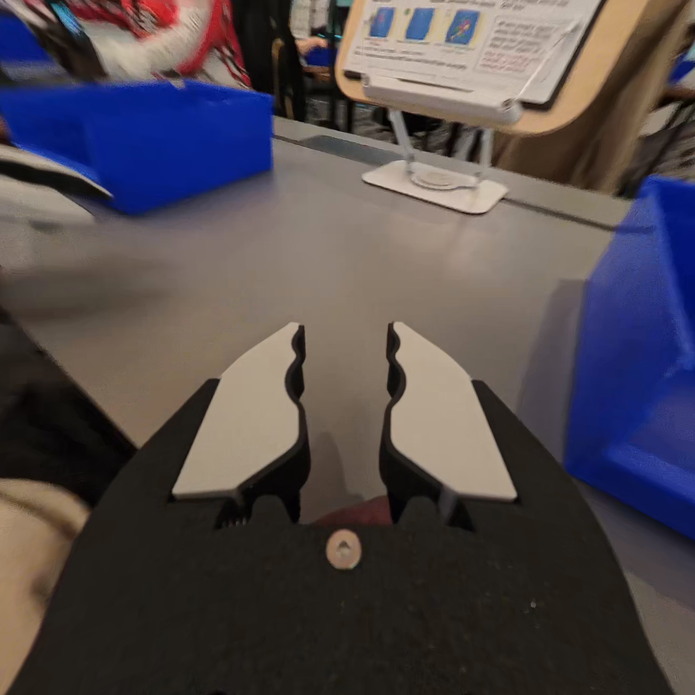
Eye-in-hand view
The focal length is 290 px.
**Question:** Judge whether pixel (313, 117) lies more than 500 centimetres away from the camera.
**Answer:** No

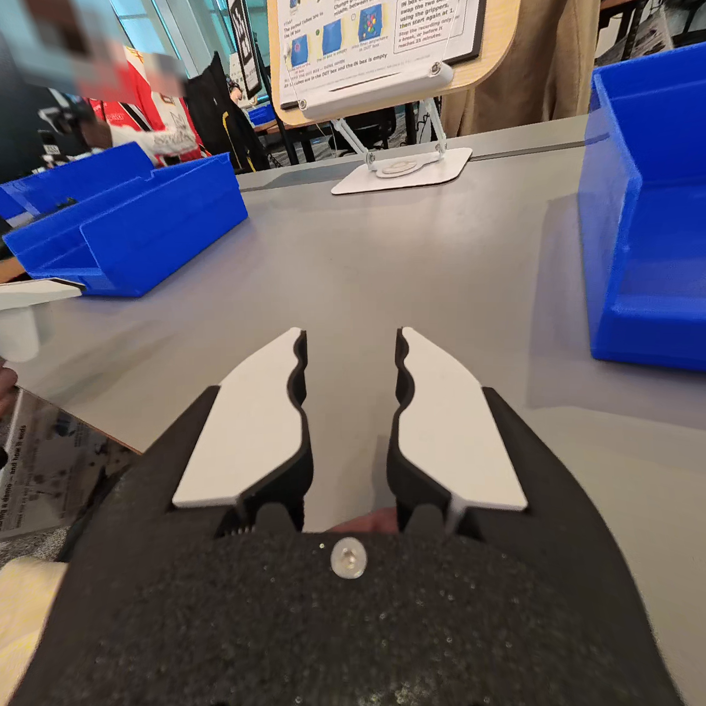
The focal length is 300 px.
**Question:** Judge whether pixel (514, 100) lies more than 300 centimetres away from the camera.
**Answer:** No

